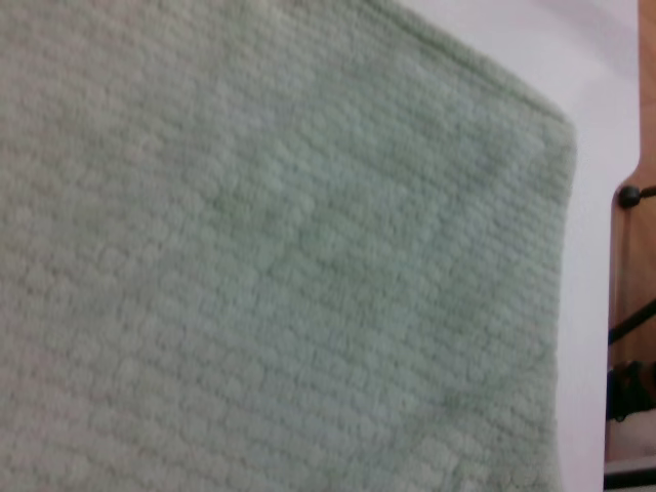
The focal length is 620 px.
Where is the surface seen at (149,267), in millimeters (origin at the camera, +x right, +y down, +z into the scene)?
(-62, 7, 226)

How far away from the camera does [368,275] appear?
266 millimetres

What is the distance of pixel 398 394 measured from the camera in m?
0.254

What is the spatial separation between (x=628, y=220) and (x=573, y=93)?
1294 mm

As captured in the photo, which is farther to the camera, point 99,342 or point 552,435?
point 552,435

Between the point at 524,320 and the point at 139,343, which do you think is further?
the point at 524,320

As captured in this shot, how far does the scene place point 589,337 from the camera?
1.044 feet

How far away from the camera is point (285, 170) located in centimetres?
26.9

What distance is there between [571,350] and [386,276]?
0.108 metres

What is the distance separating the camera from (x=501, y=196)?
32.1cm

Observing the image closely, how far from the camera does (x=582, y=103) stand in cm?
39.6

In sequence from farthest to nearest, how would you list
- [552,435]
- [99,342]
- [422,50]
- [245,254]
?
[422,50]
[552,435]
[245,254]
[99,342]

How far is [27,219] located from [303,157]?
11.5cm

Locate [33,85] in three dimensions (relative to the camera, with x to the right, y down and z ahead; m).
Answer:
(-0.107, -0.061, 0.235)

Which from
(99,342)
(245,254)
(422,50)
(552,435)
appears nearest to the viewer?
(99,342)

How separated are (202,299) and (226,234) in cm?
2.9

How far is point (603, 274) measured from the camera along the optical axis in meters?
0.341

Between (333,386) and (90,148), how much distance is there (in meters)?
0.129

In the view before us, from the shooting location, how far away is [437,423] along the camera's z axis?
0.258 meters

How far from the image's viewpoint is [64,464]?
0.639 ft

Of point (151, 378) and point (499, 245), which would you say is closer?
point (151, 378)

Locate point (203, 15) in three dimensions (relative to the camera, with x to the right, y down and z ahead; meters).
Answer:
(-0.054, -0.106, 0.286)

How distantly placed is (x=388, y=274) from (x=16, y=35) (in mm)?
176
